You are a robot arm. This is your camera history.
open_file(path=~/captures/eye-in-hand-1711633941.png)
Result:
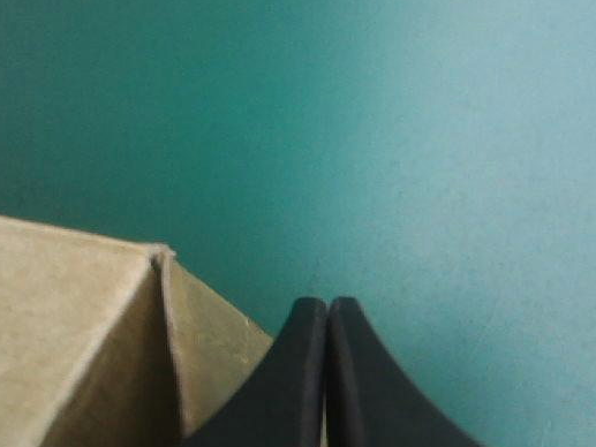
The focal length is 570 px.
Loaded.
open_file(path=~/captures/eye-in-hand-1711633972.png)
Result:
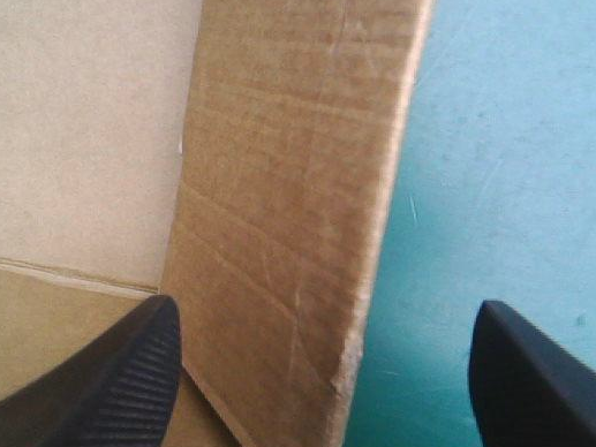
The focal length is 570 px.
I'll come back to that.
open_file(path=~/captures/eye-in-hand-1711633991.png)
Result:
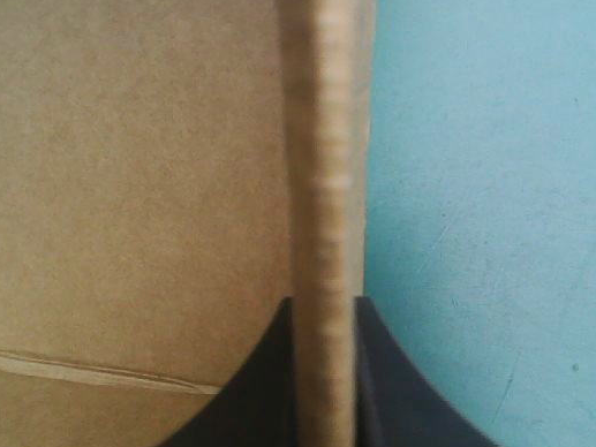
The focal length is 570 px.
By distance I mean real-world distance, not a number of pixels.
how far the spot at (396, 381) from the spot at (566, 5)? approx 15.5 inches
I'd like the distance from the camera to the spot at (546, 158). Depth: 14.5 inches.
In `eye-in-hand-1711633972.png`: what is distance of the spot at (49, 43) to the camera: Approximately 8.4 inches.
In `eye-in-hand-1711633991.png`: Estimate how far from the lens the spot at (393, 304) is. About 14.5 inches.
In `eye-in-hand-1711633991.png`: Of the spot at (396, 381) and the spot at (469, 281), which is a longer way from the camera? The spot at (469, 281) is farther.
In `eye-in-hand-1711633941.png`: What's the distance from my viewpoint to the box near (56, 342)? The box near (56, 342) sits about 4.5 inches away.
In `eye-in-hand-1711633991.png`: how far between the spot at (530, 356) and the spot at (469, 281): roughly 2.2 inches
